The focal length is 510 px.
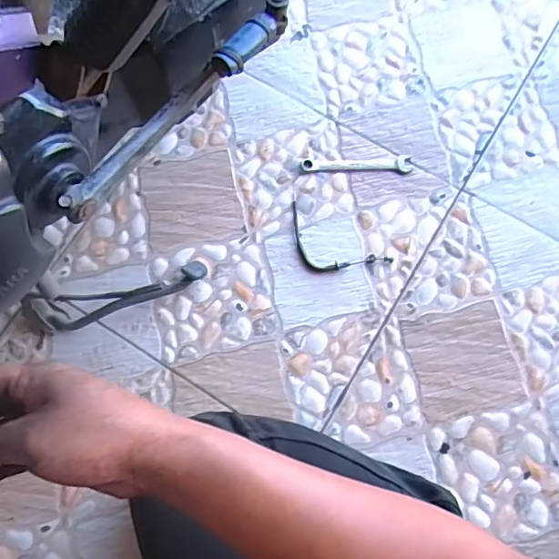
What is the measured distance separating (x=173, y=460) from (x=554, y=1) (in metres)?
0.84

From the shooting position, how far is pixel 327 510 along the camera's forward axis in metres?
0.30

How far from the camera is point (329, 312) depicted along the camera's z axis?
649 mm

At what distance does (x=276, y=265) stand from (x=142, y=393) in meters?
0.23

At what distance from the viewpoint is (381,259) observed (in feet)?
2.17

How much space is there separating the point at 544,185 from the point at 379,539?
0.56 metres

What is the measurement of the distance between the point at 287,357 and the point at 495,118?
440 mm

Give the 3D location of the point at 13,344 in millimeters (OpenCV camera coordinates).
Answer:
(-335, 82, 643)

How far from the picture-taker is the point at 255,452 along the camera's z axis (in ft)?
1.01

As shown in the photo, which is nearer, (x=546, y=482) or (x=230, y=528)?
(x=230, y=528)

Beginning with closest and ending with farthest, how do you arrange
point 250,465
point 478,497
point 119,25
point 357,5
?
point 119,25 < point 250,465 < point 478,497 < point 357,5

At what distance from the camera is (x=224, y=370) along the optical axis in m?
0.63

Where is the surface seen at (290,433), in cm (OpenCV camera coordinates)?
(1.1, 15.4, 50.9)

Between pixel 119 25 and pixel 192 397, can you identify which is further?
pixel 192 397

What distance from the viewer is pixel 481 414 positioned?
0.61 metres

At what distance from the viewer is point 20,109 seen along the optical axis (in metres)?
0.33

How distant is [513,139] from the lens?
70.6cm

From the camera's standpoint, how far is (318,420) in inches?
24.23

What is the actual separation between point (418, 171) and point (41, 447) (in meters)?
0.58

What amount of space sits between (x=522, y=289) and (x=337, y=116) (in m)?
0.34

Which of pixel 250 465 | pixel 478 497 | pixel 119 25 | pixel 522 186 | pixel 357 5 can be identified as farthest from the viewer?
pixel 357 5

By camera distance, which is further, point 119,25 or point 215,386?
point 215,386

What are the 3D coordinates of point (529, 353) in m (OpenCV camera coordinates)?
(0.309, 0.092, 0.633)
